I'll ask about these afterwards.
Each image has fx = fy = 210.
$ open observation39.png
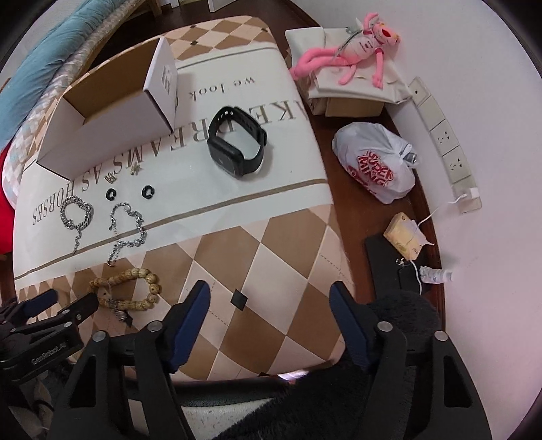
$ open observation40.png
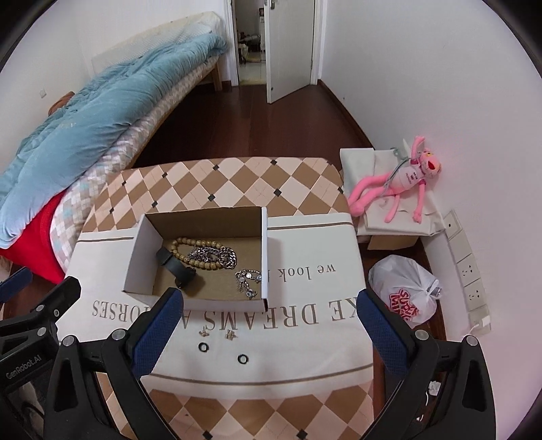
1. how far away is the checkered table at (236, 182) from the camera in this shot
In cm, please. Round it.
39 centimeters.
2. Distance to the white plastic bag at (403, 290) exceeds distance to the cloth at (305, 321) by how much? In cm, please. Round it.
28 centimeters.
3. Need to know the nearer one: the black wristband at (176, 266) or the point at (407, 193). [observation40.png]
The black wristband at (176, 266).
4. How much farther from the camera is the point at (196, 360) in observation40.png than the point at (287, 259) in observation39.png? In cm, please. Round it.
5 centimeters.
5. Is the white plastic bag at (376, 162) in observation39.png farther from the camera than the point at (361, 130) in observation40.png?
No.
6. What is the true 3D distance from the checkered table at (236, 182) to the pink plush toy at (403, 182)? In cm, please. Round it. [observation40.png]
62 centimeters.
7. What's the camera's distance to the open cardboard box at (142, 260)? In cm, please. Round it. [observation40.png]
25 centimeters.
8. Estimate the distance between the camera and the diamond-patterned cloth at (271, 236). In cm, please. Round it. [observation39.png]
18 centimeters.
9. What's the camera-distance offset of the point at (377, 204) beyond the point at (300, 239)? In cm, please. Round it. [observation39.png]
47 centimeters.
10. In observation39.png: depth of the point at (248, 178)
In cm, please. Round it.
19 centimeters.
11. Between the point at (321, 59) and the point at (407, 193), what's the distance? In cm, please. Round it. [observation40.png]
187 centimeters.
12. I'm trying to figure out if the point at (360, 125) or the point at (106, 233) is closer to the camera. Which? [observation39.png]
The point at (106, 233).
